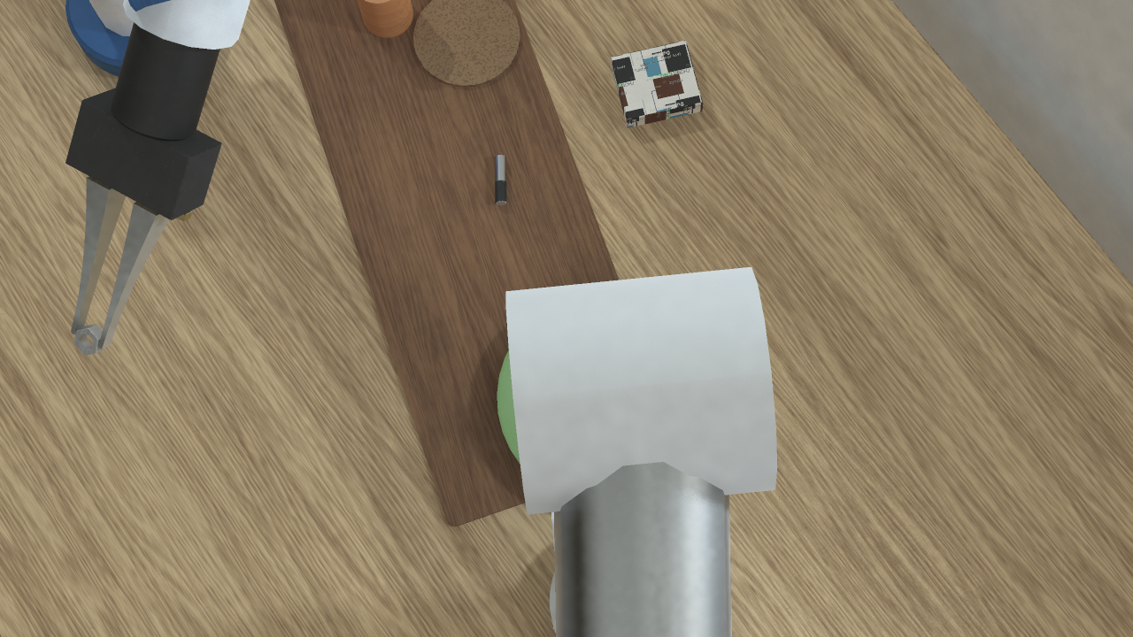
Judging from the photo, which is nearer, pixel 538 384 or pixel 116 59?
pixel 538 384

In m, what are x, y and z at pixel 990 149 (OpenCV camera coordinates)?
(0.374, -0.149, 1.743)

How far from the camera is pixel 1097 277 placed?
170.5 cm

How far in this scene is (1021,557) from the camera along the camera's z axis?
5.367ft

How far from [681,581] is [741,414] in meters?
0.081

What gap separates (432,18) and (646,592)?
992 millimetres

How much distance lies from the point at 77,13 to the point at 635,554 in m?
1.064

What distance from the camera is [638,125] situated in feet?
5.769

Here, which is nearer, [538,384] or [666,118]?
[538,384]

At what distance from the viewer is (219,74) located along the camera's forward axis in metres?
1.789

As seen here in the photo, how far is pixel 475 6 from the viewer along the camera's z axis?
1794 millimetres

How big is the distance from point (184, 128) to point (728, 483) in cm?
56.3

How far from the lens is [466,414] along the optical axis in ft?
5.530

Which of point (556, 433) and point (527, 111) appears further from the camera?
point (527, 111)

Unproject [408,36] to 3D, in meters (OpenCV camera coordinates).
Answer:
(-0.143, -0.255, 1.791)

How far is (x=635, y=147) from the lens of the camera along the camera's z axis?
1.755 metres

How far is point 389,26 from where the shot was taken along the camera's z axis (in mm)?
1771
